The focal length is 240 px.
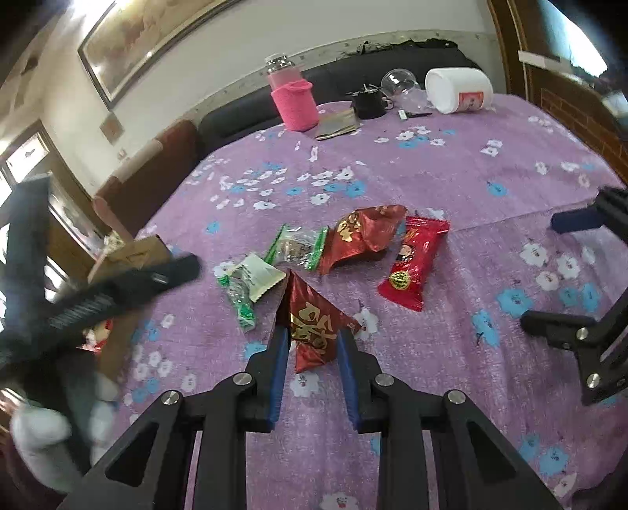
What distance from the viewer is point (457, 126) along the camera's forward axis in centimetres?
26.6

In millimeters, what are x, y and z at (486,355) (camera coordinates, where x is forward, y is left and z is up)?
(103, -99, -48)

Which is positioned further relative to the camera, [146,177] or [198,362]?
[146,177]

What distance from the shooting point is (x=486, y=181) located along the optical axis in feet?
0.601

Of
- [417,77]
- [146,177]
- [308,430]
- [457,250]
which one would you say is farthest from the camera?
[146,177]

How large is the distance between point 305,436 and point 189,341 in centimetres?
13.9

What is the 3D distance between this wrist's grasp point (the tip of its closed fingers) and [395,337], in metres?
0.052

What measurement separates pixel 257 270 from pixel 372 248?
9.2 cm

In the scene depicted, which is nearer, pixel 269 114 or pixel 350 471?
pixel 350 471

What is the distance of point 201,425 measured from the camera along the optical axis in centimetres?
6.2

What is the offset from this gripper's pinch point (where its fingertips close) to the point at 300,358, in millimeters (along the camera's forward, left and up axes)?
(15, 8, -19)

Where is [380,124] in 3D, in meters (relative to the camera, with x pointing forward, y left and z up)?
(0.345, -0.119, 0.250)

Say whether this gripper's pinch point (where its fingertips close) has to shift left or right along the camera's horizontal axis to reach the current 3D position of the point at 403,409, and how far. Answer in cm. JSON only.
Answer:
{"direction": "right", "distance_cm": 2.7}

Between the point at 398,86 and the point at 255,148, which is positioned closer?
the point at 398,86

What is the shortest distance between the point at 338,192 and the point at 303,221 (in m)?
0.050

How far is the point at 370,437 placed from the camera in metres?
0.105

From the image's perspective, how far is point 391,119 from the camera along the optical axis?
349 mm

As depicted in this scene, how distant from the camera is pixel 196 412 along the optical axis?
0.061 m

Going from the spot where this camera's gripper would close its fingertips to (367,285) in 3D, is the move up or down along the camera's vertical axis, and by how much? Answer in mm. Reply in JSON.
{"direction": "up", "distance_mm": 26}

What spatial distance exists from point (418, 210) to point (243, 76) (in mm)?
1703

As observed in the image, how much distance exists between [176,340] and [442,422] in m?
0.227

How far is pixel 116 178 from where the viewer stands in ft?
3.092

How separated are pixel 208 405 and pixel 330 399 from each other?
0.275ft

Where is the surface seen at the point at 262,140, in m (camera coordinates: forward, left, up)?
(0.493, 0.110, 0.302)

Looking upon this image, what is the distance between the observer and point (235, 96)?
1.304 metres

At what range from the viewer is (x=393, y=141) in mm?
292

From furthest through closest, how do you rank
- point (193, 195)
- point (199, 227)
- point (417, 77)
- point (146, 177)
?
point (146, 177)
point (417, 77)
point (193, 195)
point (199, 227)
